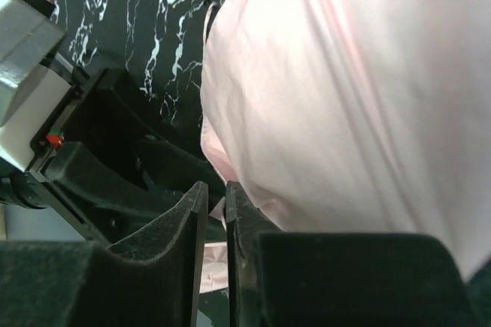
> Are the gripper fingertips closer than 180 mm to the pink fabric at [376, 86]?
Yep
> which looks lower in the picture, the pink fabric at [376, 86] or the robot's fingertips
The robot's fingertips
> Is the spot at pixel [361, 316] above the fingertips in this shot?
Nope
